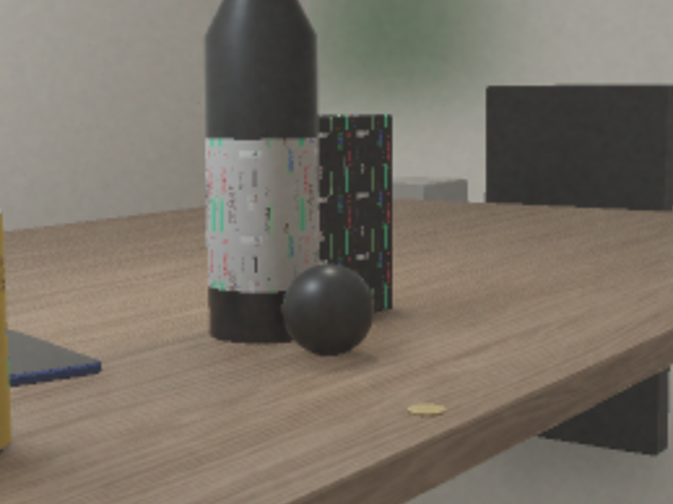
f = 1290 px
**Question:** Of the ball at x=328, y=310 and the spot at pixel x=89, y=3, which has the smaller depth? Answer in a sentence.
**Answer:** The ball at x=328, y=310 sits closer.

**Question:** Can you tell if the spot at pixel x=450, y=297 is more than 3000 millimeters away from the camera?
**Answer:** no

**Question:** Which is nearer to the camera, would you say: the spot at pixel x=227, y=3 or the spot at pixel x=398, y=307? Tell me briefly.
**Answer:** Closer: the spot at pixel x=227, y=3

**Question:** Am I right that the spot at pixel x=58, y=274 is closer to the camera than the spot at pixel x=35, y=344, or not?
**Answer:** no

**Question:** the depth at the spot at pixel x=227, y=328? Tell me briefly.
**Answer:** Close to 985 millimeters.

